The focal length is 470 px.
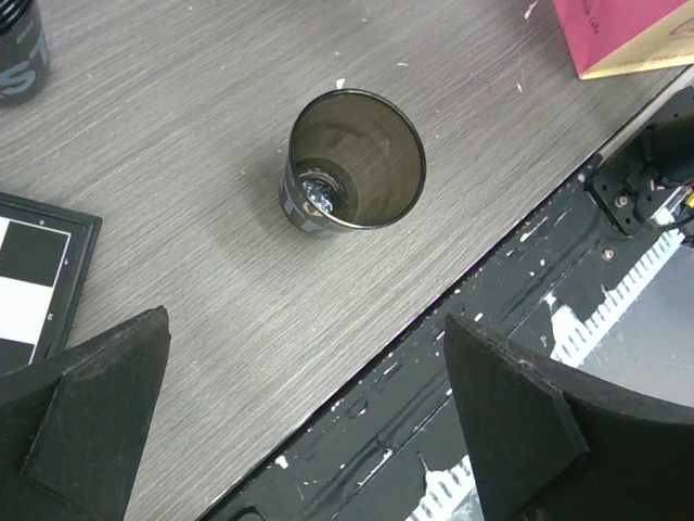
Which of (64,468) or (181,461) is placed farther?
(181,461)

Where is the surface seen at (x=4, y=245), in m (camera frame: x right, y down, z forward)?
(-0.210, -0.009, 0.270)

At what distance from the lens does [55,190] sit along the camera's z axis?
0.303 meters

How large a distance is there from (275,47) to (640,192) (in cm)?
37.5

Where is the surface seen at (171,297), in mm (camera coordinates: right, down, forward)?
(-123, 26, 320)

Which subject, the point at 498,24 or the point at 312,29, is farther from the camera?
the point at 498,24

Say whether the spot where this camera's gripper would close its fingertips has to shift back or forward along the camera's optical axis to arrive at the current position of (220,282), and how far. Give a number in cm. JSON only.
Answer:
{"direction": "forward", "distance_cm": 18.5}

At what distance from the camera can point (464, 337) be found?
13.1cm

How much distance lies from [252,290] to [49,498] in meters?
0.265

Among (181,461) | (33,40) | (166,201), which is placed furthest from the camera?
(166,201)

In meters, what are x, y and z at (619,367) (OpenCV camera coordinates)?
(0.251, 0.099, 0.449)

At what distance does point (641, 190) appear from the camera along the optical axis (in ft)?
1.572

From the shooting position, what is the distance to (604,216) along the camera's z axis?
0.472m

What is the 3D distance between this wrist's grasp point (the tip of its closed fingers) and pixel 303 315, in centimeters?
20.5

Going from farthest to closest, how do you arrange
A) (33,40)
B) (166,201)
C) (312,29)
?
(312,29) → (166,201) → (33,40)

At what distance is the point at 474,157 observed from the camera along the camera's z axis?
43.0cm

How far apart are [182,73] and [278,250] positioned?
15.3 centimetres

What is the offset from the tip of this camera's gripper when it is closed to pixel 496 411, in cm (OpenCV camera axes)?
(4.8, 1.6, -3.8)

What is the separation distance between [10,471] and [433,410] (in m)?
0.343

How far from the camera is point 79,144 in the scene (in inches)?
12.32

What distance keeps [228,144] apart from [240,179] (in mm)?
28

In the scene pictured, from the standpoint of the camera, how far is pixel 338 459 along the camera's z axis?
0.345 meters

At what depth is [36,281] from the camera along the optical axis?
0.897 feet

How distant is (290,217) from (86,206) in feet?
0.462

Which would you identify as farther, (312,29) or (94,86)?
(312,29)

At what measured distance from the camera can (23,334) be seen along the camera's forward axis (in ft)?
0.874

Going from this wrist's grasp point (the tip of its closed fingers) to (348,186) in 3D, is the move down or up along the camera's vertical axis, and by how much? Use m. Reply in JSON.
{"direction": "up", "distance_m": 0.076}
